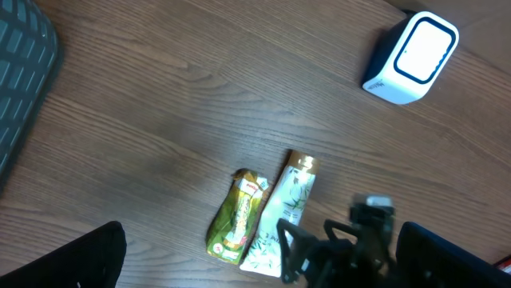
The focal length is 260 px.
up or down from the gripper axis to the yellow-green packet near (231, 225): down
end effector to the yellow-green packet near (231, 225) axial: 21.8 centimetres
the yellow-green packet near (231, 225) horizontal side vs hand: left
